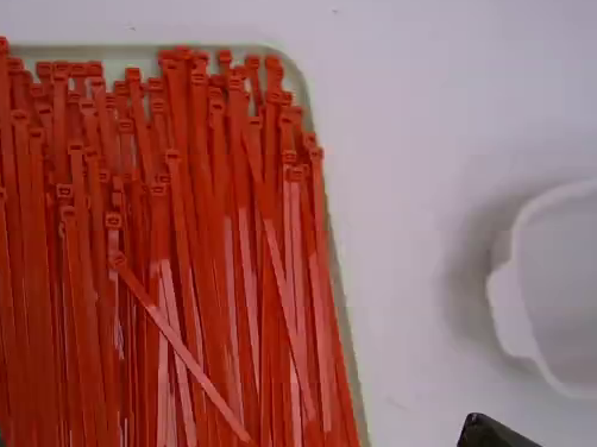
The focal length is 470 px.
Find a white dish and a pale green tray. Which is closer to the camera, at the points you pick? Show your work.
White dish: at (553, 293), depth ≈ 35.4 cm
Pale green tray: at (288, 71), depth ≈ 31.0 cm
Depths: 31.0 < 35.4
Answer: pale green tray
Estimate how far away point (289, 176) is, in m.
0.289
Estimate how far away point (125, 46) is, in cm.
28.1
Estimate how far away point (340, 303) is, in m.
0.298
